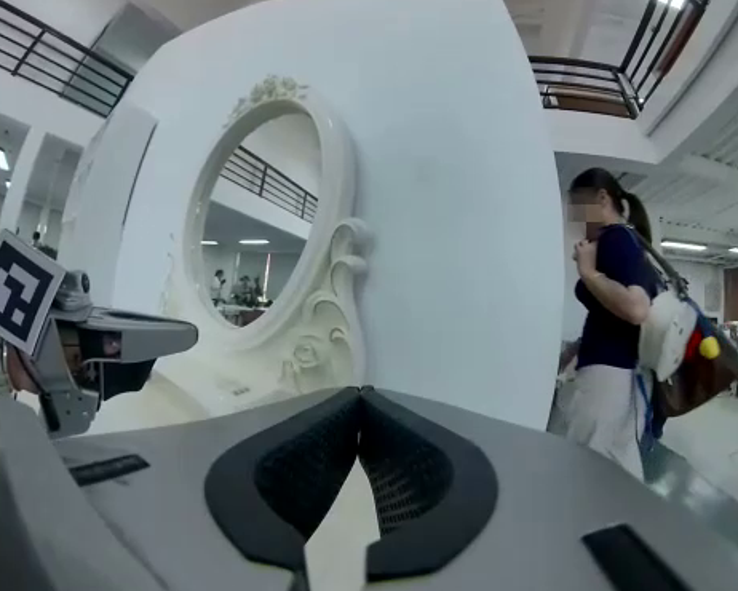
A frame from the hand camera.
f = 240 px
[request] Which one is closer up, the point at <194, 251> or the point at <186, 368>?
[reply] The nearer one is the point at <186, 368>.
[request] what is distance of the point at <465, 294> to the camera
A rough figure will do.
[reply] Approximately 383 millimetres.
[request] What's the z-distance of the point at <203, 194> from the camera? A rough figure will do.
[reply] The camera is 577 millimetres from the point at <203, 194>.
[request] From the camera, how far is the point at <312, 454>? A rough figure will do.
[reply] That's 80 millimetres.
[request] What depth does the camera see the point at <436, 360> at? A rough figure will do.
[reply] Roughly 394 millimetres.
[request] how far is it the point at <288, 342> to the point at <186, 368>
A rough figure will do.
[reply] roughly 266 millimetres
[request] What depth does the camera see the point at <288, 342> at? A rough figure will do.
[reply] About 428 millimetres.
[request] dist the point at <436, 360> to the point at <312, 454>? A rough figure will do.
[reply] About 344 millimetres.
